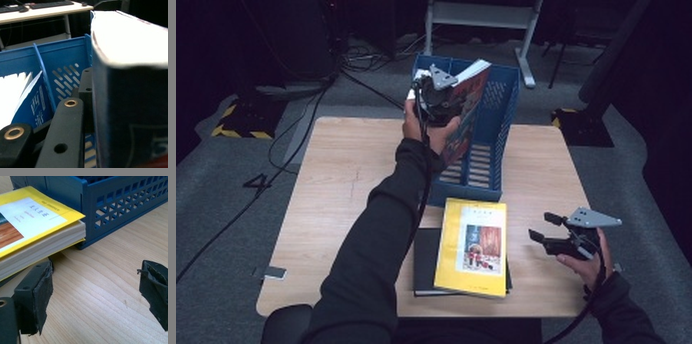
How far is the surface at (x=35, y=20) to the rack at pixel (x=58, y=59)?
~1791 mm
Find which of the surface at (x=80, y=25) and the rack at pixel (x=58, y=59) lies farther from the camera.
The surface at (x=80, y=25)
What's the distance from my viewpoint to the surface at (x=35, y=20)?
~1831 mm
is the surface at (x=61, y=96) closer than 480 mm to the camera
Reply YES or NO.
YES
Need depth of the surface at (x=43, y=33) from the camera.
~1949 mm
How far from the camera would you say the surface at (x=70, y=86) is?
~296 mm
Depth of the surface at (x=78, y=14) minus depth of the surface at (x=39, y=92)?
~1683 mm
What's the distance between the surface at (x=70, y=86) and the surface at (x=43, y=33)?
~1833 mm
